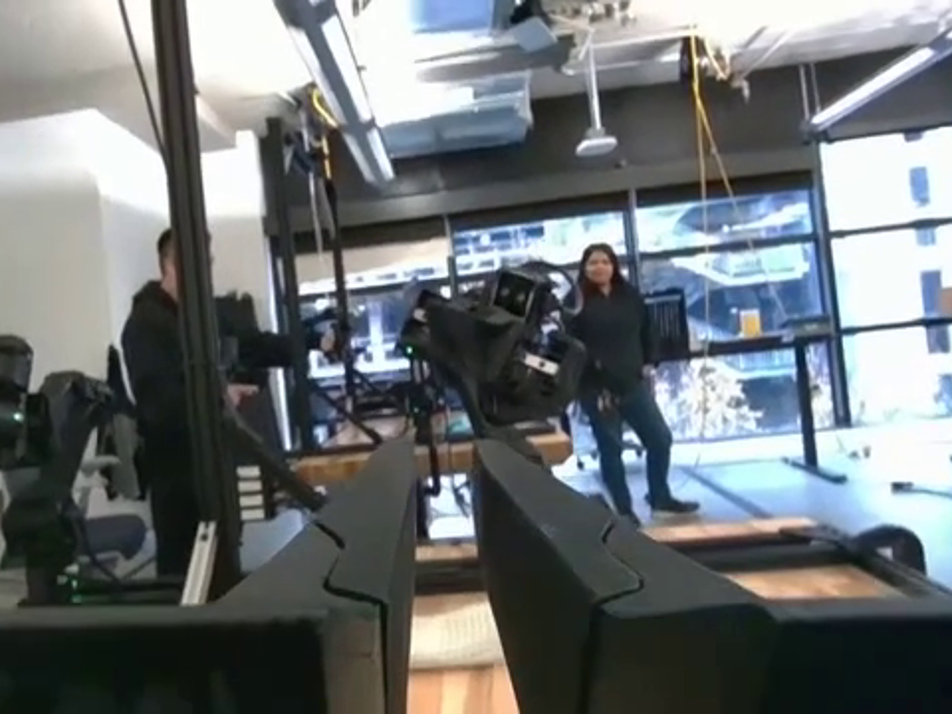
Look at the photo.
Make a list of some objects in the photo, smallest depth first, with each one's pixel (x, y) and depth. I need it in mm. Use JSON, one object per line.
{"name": "beige cloth", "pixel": [467, 635], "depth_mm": 619}
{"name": "ceiling light fixture", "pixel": [318, 32], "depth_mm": 2556}
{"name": "black standing desk", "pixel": [800, 344], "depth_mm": 4438}
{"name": "ceiling light fixture", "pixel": [595, 141], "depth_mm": 4574}

